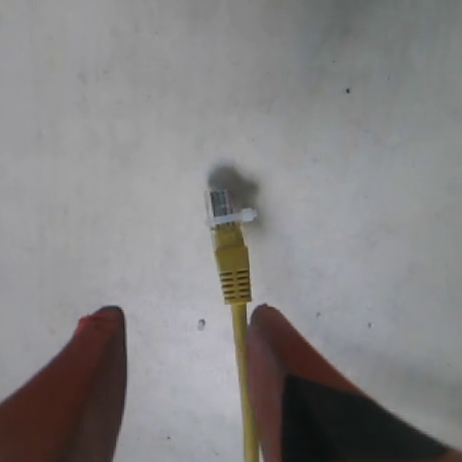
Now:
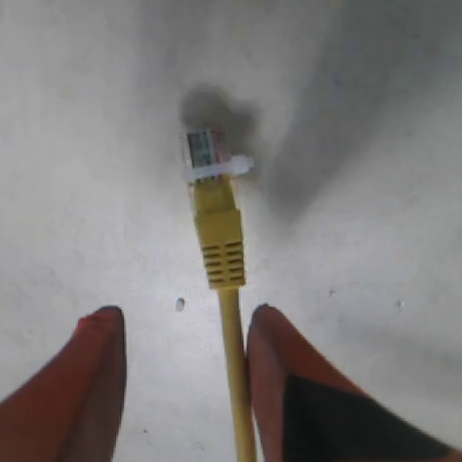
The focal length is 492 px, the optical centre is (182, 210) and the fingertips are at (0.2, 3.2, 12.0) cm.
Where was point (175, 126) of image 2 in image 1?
[201, 188]
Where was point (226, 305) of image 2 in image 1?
[237, 318]
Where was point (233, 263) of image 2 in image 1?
[242, 285]
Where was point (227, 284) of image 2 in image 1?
[238, 300]
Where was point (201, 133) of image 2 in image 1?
[220, 192]
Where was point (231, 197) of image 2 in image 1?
[241, 238]
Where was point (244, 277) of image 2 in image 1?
[250, 295]
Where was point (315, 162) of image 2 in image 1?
[304, 215]
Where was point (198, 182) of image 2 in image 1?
[218, 227]
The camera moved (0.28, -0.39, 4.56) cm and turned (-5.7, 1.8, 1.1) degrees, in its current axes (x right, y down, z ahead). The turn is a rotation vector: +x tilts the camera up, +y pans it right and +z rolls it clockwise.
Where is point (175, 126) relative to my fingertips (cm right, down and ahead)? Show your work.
In image 1: (201, 188)
Lens distortion: small, but the parallax is too slight for a reliable depth
Estimated depth ≈ 12.4 cm
Right of the camera = (x − centre x) × depth ÷ focal length = (175 − 182) × 12.4 ÷ 492 = -0.2 cm
Down from the camera = (y − centre y) × depth ÷ focal length = (126 − 210) × 12.4 ÷ 492 = -2.1 cm
From the fingertips = (right, down, depth) − fingertips = (-0.2, -2.1, 12.4) − (0.2, 3.2, 12.0) = (-0.4, -5.3, 0.4) cm
Between the fingers? no
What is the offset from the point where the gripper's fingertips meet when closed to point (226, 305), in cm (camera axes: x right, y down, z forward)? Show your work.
In image 1: (237, 318)
Lens distortion: small
Corrected for the turn = (237, 318) rotated by (5.7, -1.8, -1.1) degrees = (222, 266)
Parallax in y = 266 − 305 = -39 px
Pixels from centre = 266 − 210 = 56 px
Depth = (focal length × move down − pixels from centre × move ahead) ÷ parallax = (492 × (-0.39) − 56 × 4.56) ÷ (-39) = (-191.88 − 255.36) ÷ (-39) = -447.24 ÷ (-39) = 11.5 cm
Right of the camera = (x − centre x) × depth ÷ focal length = (226 − 182) × 11.5 ÷ 492 = 1.0 cm
Down from the camera = (y − centre y) × depth ÷ focal length = (305 − 210) × 11.5 ÷ 492 = 2.2 cm
From the fingertips = (right, down, depth) − fingertips = (1.0, 2.2, 11.5) − (0.2, 3.2, 12.0) = (0.8, -1.0, -0.5) cm
Between the fingers? maybe
